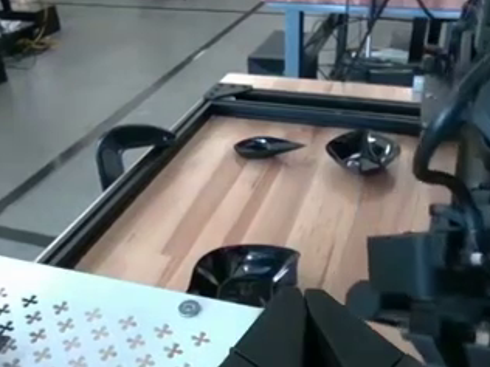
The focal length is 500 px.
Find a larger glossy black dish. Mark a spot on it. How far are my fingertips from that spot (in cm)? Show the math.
Where the fingertips would meet: at (310, 316), depth: about 11.0 cm
Larger glossy black dish: at (241, 273), depth: about 43.4 cm
Forward = object depth - fingertip depth = 43.4 - 11.0 = 32.4 cm
Right of the fingertips: about -3.0 cm
Down from the fingertips: about 2.0 cm
Total distance = sqrt(forward^2 + right^2 + down^2) = sqrt(32.4^2 + (-3.0)^2 + 2.0^2) = 32.6 cm
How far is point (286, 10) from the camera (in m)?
1.697
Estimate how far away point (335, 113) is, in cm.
72.3
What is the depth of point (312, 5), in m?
1.659
